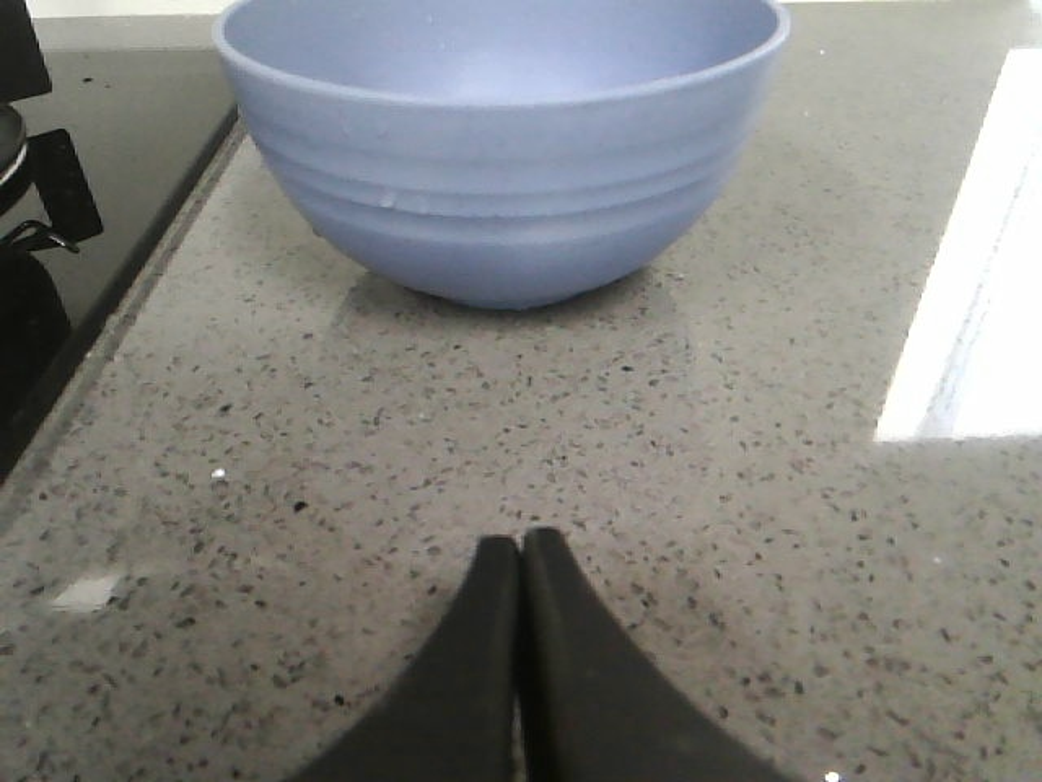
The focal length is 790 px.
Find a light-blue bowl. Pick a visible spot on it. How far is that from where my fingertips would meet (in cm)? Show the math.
Where the fingertips would meet: pixel (531, 590), depth ≈ 11.7 cm
Light-blue bowl: pixel (500, 153), depth ≈ 17.0 cm
Ahead = object depth - fingertip depth = 17.0 - 11.7 = 5.3 cm
Right of the fingertips ≈ -0.6 cm
Down from the fingertips ≈ -7.9 cm
Straight-line distance = √(ahead² + right² + down²) = √(5.3² + (-0.6)² + (-7.9)²) = 9.5 cm
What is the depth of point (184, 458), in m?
0.183
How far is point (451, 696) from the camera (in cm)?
7.3
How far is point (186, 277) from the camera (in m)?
0.247
